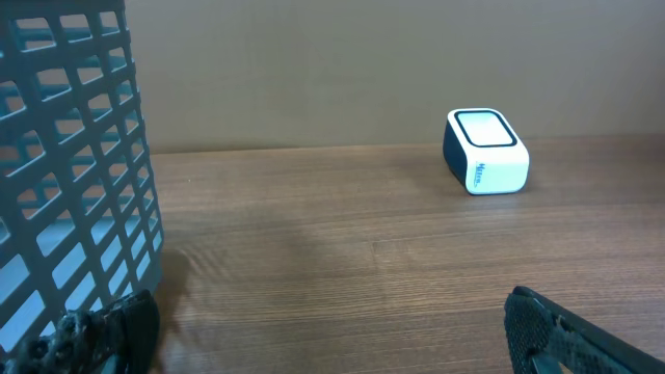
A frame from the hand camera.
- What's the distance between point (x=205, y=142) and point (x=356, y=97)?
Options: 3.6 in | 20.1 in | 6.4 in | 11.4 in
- 11.4 in
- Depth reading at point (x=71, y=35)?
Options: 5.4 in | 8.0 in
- 8.0 in
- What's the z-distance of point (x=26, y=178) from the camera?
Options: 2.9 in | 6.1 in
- 6.1 in
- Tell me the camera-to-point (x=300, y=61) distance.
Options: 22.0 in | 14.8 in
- 22.0 in
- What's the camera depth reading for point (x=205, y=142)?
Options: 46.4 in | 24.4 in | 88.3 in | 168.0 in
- 24.4 in
